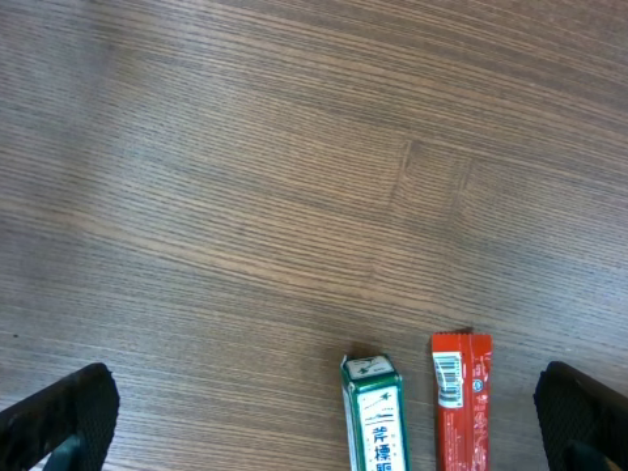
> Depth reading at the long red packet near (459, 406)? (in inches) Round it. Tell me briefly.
10 inches, roughly.
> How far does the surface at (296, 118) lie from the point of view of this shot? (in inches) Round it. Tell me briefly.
9 inches, roughly.
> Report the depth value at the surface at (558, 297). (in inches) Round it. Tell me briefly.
I'd estimate 10 inches.
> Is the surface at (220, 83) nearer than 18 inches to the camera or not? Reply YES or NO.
YES
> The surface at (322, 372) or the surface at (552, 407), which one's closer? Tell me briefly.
The surface at (552, 407) is closer to the camera.
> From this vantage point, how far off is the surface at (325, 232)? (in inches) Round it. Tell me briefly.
I'd say 9 inches.
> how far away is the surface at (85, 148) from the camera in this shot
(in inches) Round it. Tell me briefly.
I'd say 9 inches.
